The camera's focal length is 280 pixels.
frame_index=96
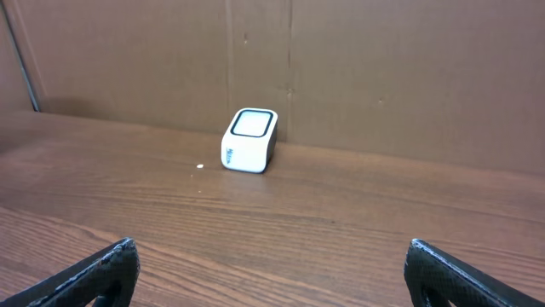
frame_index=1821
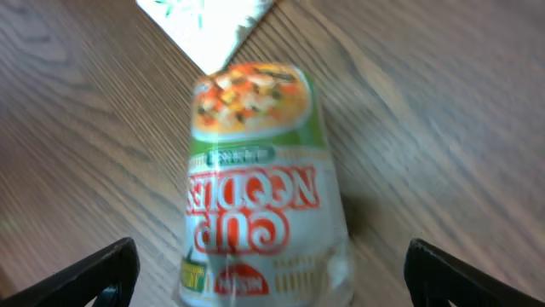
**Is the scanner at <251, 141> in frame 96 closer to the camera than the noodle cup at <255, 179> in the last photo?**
no

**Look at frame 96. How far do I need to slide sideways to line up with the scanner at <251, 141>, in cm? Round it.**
4 centimeters to the left

